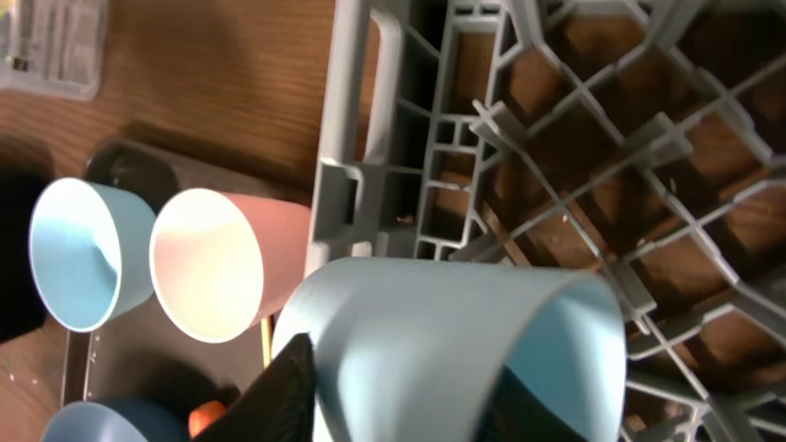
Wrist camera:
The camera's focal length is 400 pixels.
Q1. In this image, how far are the gripper's fingertips from the pale pink cup at 230,237? Answer in cm. Leave out the unit.
A1. 17.1

Q2. Which way is the light-blue cup at 91,222 from the gripper, left or right?
A2. left

Q3. Compute the distance along the gripper's forward axis from the finger tips to the light-blue cup at 91,222. Answer in cm. Leave out the unit.
A3. 24.2

